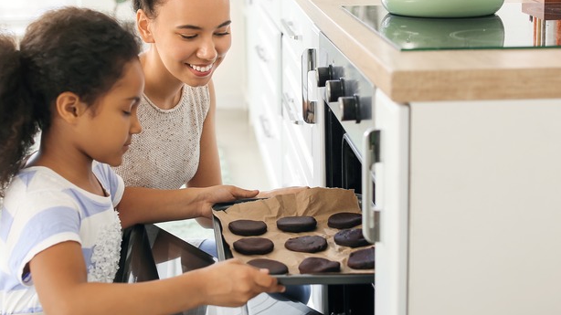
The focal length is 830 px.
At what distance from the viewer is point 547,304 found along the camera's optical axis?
103cm

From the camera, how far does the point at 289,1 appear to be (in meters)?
2.22

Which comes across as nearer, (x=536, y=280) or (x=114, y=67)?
(x=536, y=280)

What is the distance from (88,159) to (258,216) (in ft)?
0.99

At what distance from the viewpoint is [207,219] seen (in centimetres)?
175

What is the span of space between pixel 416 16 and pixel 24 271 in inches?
29.9

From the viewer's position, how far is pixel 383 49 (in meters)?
1.07

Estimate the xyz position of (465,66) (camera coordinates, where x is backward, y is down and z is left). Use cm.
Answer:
(-95, -10, -21)

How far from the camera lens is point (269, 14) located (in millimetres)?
2933

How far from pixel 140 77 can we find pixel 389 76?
52 centimetres

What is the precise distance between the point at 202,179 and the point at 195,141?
0.15 m

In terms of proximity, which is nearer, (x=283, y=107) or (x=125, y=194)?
(x=125, y=194)

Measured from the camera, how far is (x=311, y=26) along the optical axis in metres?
1.74

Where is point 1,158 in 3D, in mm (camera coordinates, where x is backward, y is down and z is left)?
(-1261, 1, 423)

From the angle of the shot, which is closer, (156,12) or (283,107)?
(156,12)

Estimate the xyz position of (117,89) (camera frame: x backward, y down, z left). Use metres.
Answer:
(-1.29, -0.11, 0.25)

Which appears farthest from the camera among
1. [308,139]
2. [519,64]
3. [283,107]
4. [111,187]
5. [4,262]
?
[283,107]

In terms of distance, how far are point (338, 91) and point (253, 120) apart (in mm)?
2857

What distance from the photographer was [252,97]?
13.4 feet

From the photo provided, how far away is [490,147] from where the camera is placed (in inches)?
37.9

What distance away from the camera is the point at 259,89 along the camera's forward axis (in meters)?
3.61

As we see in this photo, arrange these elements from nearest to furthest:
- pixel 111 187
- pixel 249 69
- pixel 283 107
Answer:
pixel 111 187 → pixel 283 107 → pixel 249 69

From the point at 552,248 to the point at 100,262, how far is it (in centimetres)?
68
